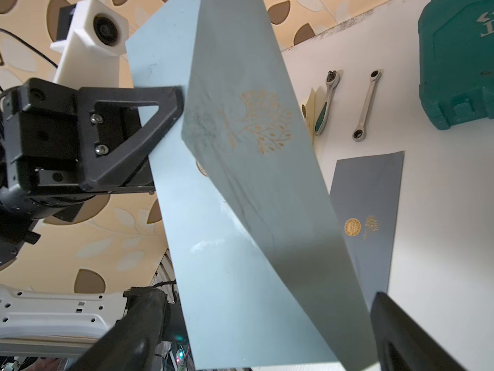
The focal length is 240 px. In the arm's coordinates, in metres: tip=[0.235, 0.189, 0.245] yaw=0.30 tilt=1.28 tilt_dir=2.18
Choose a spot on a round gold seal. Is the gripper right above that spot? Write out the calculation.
Round gold seal: pixel (352, 227)
Spot straight below the gripper: (441, 352)
Offset right in the image ≈ -0.055 m
Offset up in the image ≈ 0.143 m
Image right, in the arm's axes = (cos(yaw), sin(yaw)) = (cos(0.30), sin(0.30)) = (0.955, 0.296)
Image up, in the arm's axes = (-sin(yaw), cos(yaw)) = (-0.296, 0.955)
Move = offset right * image right + offset up * image up = -0.055 * (0.955, 0.296) + 0.143 * (-0.296, 0.955) = (-0.095, 0.120) m
Target = tip + move = (0.235, 0.189) + (-0.095, 0.120) = (0.140, 0.309) m
Distance to move = sqrt((-0.095)^2 + 0.120^2) = 0.153 m
Lined up (within 0.02 m)? 0.153 >= 0.02, so no
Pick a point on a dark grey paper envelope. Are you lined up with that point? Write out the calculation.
Dark grey paper envelope: pixel (366, 180)
Spot straight below the gripper: (441, 352)
Offset right in the image ≈ -0.017 m
Offset up in the image ≈ 0.202 m
Image right, in the arm's axes = (cos(yaw), sin(yaw)) = (cos(0.30), sin(0.30)) = (0.955, 0.296)
Image up, in the arm's axes = (-sin(yaw), cos(yaw)) = (-0.296, 0.955)
Move = offset right * image right + offset up * image up = -0.017 * (0.955, 0.296) + 0.202 * (-0.296, 0.955) = (-0.076, 0.188) m
Target = tip + move = (0.235, 0.189) + (-0.076, 0.188) = (0.159, 0.377) m
Distance to move = sqrt((-0.076)^2 + 0.188^2) = 0.203 m
Lined up (within 0.02 m)? 0.203 >= 0.02, so no
